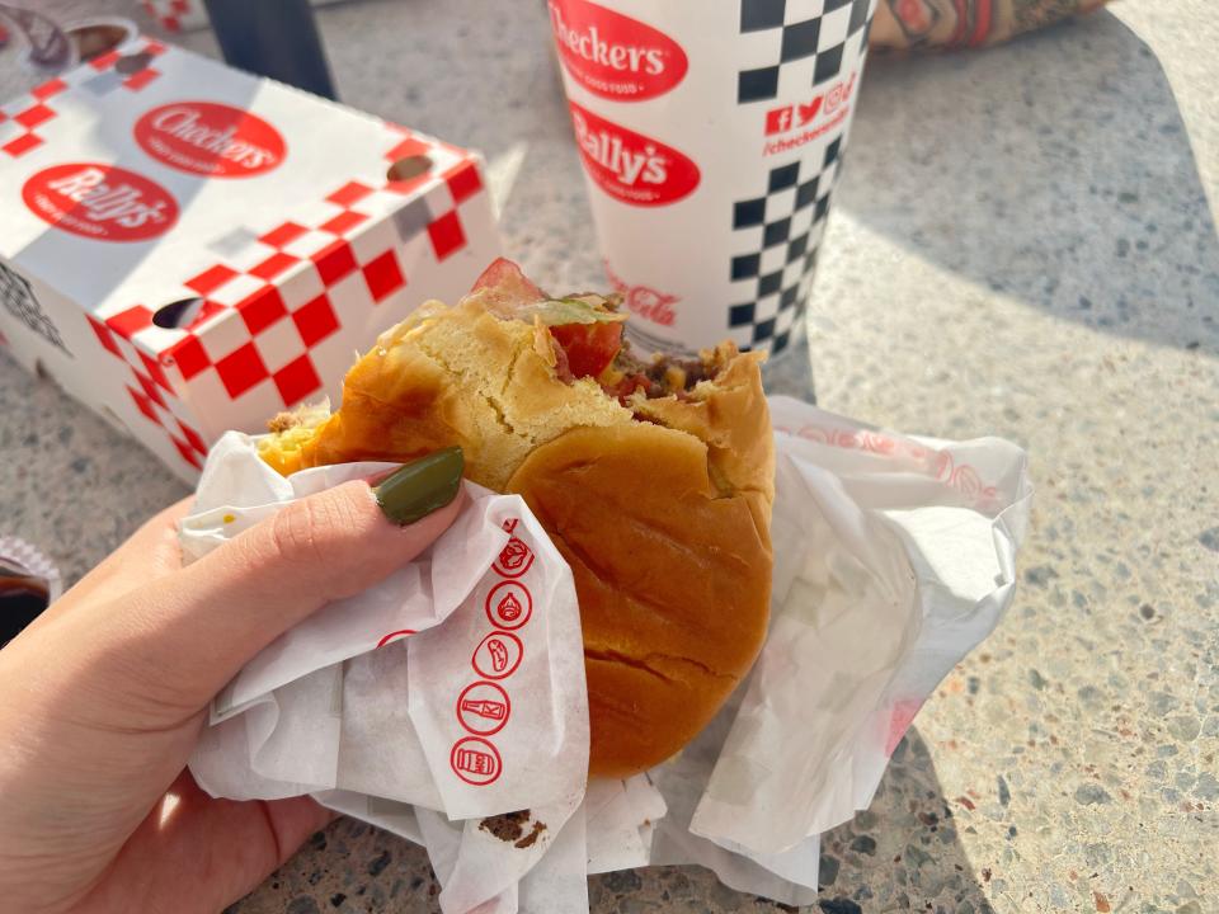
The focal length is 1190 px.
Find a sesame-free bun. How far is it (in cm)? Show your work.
Location: (593, 503)
Edge pixels: (395, 328), (757, 651)
Span in the image = √((757 - 395)² + (651 - 328)²) = 485 px
Physical span ≈ 9.5 cm
Depth = focal length × physical span / span in the image = 1190 × 9.5 / 485 = 23.3 cm
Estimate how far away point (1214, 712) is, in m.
0.28
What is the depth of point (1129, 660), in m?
0.29
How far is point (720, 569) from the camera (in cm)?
23.4
